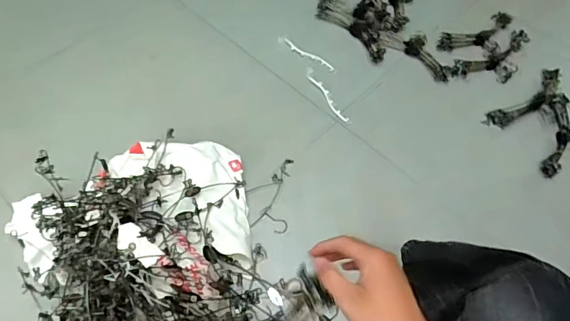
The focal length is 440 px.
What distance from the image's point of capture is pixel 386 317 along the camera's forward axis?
0.415m

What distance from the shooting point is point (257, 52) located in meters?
1.361

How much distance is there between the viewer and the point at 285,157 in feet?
3.788

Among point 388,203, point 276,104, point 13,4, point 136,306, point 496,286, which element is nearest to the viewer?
point 496,286

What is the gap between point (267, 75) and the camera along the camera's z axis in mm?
1310

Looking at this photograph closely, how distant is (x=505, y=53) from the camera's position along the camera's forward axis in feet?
4.308

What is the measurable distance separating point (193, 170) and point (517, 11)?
119.7 cm

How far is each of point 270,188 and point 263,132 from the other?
0.170m

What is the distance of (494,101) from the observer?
125.4 centimetres

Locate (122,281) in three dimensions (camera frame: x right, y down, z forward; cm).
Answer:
(-29.2, 21.8, 78.9)

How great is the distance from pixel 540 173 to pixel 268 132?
73.3 cm

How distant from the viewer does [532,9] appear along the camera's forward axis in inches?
58.34

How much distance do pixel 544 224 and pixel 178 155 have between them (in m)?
0.956

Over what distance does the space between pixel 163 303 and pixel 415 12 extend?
1227 mm

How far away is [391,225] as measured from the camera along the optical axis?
1137 mm

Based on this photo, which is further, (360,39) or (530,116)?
(360,39)

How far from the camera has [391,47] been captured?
4.429 ft

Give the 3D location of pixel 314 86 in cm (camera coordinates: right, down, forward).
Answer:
(8.8, -21.7, 128.8)

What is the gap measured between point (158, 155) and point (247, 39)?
1.841 feet

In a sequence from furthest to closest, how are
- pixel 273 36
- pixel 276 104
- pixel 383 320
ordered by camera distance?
pixel 273 36
pixel 276 104
pixel 383 320

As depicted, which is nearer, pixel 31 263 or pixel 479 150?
pixel 31 263

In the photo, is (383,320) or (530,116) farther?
(530,116)

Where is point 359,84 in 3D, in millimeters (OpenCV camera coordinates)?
(222, -226, 1304)
